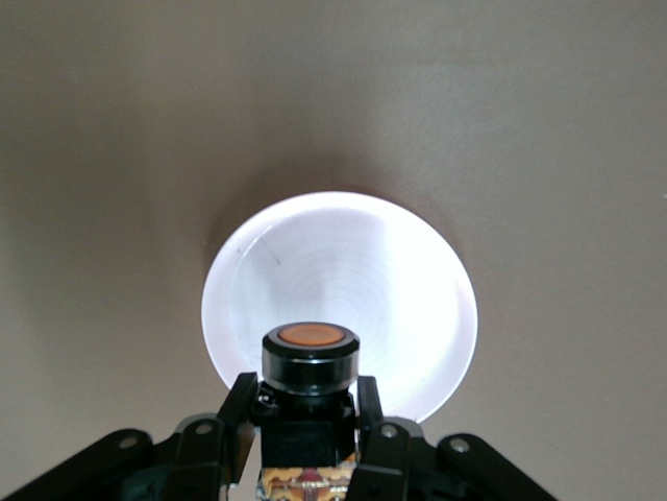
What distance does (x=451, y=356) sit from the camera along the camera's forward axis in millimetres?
271

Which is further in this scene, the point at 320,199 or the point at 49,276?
the point at 49,276

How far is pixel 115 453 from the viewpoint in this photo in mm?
104

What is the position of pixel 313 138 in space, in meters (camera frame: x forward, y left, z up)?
(0.247, 0.014, 0.070)

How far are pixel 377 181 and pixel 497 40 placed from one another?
103 mm

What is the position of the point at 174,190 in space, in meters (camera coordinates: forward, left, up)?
(0.261, 0.105, 0.040)

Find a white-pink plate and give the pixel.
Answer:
(345, 261)

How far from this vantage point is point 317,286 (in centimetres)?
26.6

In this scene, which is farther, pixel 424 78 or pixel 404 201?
pixel 404 201

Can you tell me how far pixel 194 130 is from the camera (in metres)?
0.249

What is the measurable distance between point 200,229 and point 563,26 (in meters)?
0.246

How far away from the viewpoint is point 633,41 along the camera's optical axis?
22.1 centimetres

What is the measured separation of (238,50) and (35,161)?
0.499 feet

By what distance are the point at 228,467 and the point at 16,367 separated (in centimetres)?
28.6

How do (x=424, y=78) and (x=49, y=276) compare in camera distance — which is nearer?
(x=424, y=78)

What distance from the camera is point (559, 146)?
239 mm

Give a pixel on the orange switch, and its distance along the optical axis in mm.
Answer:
(310, 365), 138 mm

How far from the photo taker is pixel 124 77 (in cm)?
24.2

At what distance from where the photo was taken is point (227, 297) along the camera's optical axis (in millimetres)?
270
